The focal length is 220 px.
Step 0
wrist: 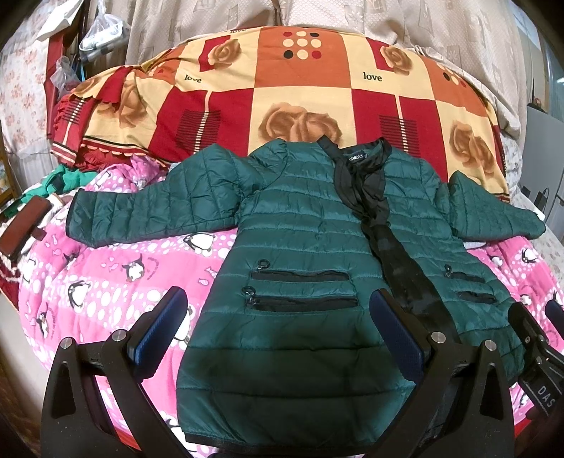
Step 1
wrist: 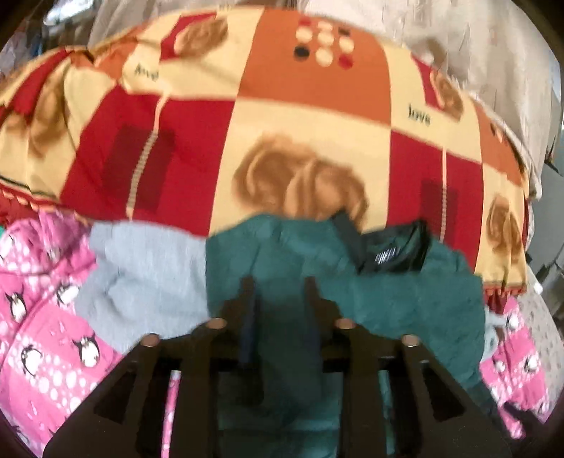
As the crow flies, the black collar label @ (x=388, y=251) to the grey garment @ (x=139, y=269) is 13.3 inches.
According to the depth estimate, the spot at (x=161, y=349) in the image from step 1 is 2.4 inches from the camera.
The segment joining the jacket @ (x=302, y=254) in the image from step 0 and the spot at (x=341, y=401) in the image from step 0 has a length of 7.0 inches.
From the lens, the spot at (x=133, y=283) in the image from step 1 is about 9.0 inches away.
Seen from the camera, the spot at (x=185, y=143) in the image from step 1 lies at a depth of 11.7 inches.
